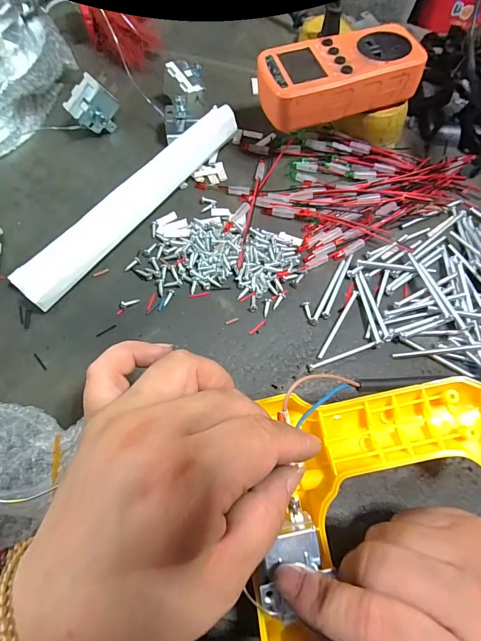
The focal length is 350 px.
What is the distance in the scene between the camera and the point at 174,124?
0.315 meters

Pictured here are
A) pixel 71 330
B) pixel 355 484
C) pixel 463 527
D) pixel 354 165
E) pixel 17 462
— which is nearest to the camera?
pixel 463 527

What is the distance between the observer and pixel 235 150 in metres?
0.329

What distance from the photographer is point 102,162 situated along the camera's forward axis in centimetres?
31.9

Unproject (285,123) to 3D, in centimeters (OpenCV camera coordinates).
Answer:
(3.6, -15.9, 28.5)

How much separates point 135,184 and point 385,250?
0.687 feet

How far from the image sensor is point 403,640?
118mm

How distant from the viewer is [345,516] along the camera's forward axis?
207 millimetres

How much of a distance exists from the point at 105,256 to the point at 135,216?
0.042 m

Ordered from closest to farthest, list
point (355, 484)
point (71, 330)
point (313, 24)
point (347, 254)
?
1. point (355, 484)
2. point (71, 330)
3. point (347, 254)
4. point (313, 24)

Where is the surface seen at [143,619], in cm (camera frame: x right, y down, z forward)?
(-3.0, 9.2, 10.9)

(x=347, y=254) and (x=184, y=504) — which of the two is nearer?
(x=184, y=504)

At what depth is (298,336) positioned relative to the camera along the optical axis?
9.99 inches

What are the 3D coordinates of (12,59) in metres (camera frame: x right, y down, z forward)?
(-0.188, -0.216, 0.292)

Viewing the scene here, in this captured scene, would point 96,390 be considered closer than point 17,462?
Yes

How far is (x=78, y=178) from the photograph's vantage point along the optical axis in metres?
0.310

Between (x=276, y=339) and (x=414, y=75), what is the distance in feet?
0.789

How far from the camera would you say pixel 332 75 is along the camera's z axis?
27.4 centimetres

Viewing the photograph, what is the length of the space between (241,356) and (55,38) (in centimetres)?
32.7

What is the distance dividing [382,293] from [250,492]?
183 mm

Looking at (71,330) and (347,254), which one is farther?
(347,254)

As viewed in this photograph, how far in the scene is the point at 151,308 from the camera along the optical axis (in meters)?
0.256

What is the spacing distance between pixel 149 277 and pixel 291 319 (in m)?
0.111
